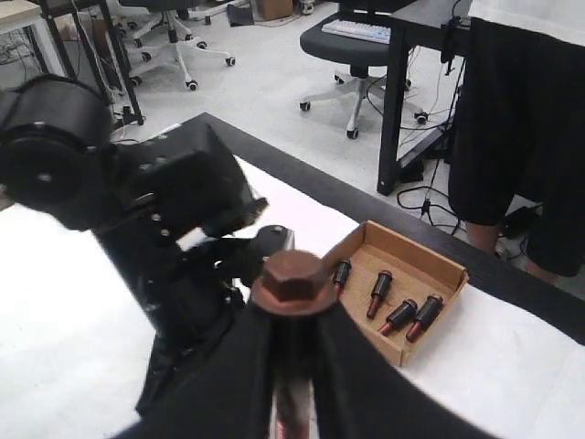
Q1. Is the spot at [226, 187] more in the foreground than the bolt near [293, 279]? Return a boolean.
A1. False

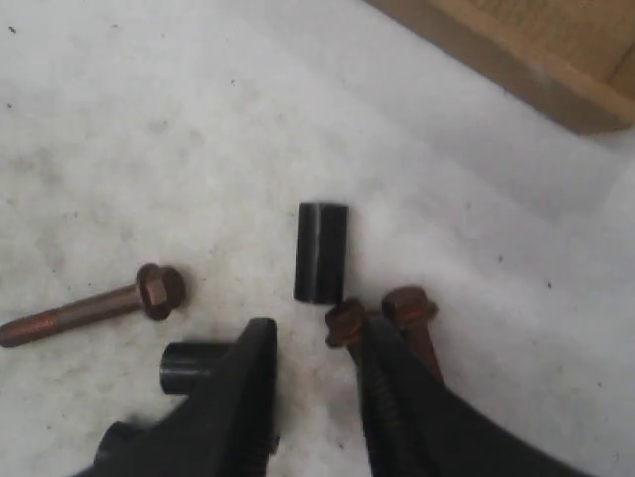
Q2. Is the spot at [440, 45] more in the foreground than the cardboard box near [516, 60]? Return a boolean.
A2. False

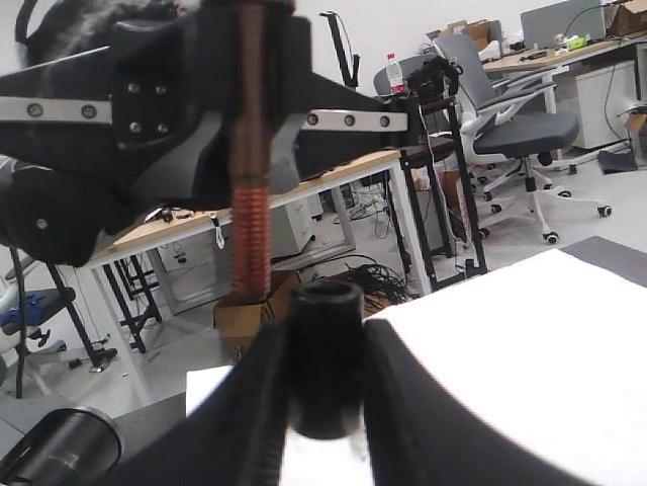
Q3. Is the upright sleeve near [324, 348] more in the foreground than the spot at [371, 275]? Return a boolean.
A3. True

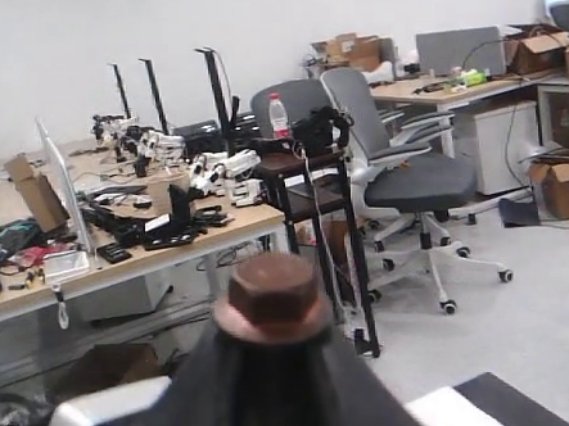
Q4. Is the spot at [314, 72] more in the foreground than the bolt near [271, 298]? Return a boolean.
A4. False

